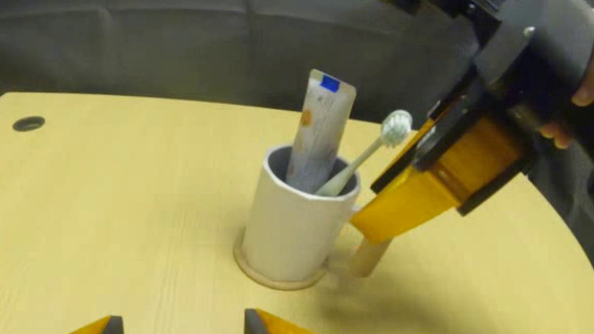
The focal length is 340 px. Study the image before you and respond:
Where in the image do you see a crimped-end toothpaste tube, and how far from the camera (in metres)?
(320, 128), 0.254 metres

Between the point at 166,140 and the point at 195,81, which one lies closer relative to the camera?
the point at 166,140

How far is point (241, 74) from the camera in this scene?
2.328 feet

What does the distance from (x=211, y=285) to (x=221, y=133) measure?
1.041ft

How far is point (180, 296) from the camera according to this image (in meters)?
0.254

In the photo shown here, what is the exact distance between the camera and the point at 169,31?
2.031 ft

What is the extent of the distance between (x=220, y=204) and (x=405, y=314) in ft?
0.827

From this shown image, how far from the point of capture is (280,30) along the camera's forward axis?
0.675m

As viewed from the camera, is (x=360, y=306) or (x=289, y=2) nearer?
(x=360, y=306)

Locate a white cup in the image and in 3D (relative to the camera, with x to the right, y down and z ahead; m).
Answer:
(291, 229), at (-0.003, 0.056, 0.264)

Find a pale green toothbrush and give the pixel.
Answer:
[369,148]

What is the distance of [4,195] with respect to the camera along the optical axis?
0.905ft

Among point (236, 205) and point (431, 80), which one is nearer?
point (236, 205)

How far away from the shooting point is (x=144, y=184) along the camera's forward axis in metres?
0.369

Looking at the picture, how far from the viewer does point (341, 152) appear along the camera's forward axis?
1.897 feet

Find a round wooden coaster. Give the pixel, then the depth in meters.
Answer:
[263,280], 0.295 meters

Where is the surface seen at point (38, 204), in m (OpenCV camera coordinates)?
(-0.279, 0.047, 0.285)

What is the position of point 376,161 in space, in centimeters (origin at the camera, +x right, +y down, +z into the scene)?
(14.3, -1.1, 58.5)

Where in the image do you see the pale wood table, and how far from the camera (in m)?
(33,242), 0.241 m

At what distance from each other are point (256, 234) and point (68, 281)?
0.174 metres

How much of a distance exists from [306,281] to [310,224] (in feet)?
0.283

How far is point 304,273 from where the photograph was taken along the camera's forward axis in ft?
0.981
